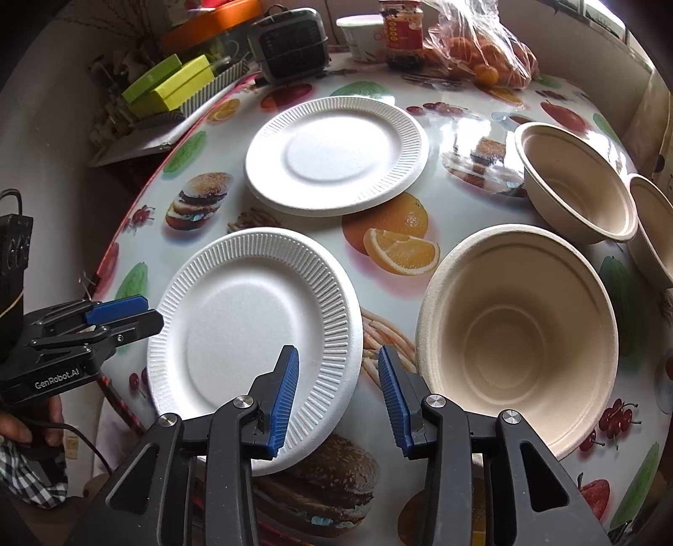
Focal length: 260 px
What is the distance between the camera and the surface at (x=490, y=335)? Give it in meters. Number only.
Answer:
0.142
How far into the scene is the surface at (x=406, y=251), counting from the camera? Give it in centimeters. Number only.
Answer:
17.7
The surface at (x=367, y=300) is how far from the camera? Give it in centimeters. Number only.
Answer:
16.9
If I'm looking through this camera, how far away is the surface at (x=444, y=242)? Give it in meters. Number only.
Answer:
0.174
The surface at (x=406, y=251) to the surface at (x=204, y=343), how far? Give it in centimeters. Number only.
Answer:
16.7
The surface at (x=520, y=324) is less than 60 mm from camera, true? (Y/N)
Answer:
N
